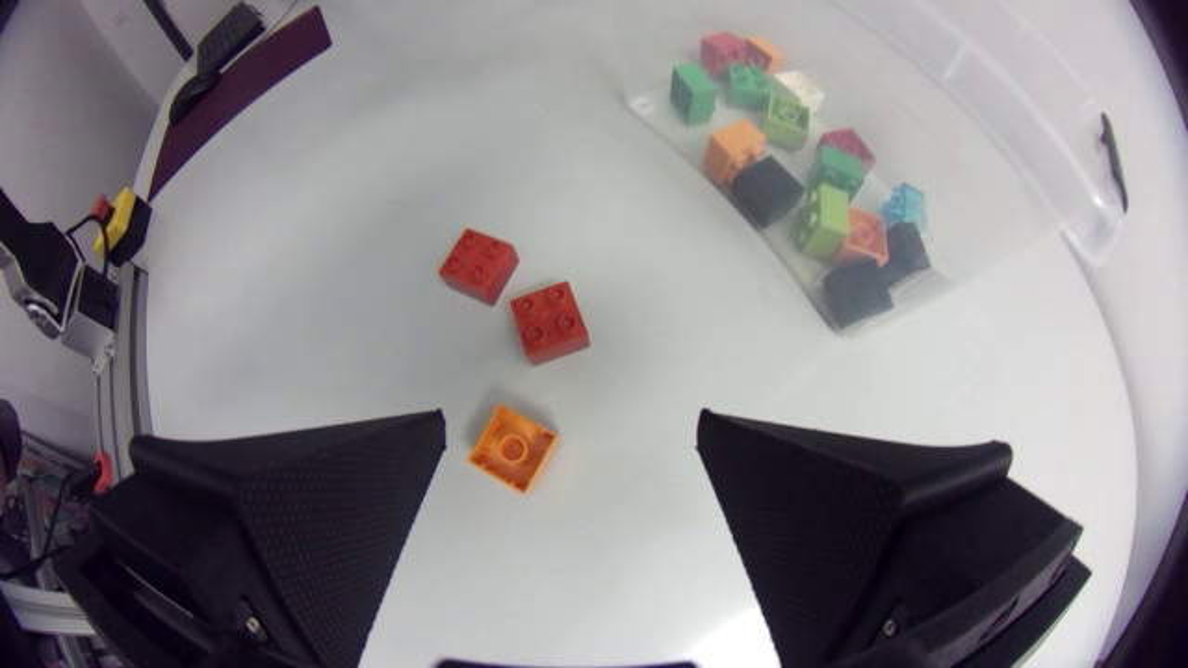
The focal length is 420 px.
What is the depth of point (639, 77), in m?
0.245
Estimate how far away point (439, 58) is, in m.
0.336
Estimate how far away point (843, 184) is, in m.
0.144
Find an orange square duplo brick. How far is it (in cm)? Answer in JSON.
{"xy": [515, 446], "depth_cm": 18.9}
